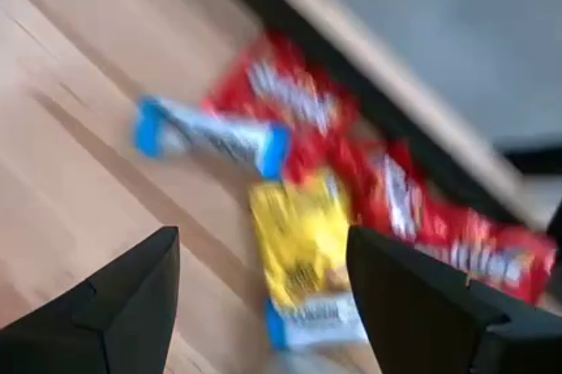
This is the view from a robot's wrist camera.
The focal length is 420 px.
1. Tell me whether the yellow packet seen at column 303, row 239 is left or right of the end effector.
Right.
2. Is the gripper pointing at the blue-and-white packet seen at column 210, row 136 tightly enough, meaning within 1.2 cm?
No.
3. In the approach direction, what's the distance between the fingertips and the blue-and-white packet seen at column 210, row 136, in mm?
152 mm.
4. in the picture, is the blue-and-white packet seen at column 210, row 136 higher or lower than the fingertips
Higher.
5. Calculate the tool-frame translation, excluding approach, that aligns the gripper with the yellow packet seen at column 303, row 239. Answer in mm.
Right: 34 mm and down: 75 mm.
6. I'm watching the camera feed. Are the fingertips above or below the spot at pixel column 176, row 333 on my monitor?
Above.
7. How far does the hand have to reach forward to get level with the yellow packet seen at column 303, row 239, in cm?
13.2 cm.
